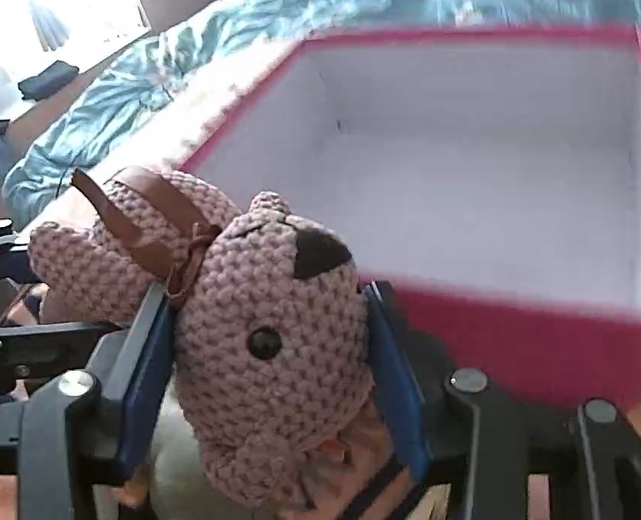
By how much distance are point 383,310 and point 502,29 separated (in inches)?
11.60

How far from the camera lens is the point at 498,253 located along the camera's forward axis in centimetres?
30.0

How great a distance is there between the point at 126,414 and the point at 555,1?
38.92 inches

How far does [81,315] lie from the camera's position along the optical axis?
0.464ft

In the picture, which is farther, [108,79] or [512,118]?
[108,79]

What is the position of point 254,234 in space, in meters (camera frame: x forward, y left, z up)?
(0.108, 0.015, 0.006)

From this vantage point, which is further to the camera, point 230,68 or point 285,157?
point 230,68

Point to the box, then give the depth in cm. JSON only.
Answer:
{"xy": [553, 330], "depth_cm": 16.4}

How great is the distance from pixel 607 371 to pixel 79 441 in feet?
0.626

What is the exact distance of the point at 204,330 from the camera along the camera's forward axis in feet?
0.340

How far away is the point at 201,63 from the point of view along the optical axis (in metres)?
1.098

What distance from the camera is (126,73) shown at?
3.553 ft

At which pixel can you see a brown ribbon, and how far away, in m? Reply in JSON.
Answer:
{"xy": [170, 204], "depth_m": 0.124}

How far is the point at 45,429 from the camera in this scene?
2.44 inches

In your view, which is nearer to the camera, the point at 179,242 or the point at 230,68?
the point at 179,242

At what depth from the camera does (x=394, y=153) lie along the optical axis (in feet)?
1.322

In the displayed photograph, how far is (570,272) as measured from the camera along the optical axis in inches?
10.65

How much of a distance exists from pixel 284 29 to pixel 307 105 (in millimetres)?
787

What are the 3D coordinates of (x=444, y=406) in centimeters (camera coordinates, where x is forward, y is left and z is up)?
(8.0, -2.3, -2.7)
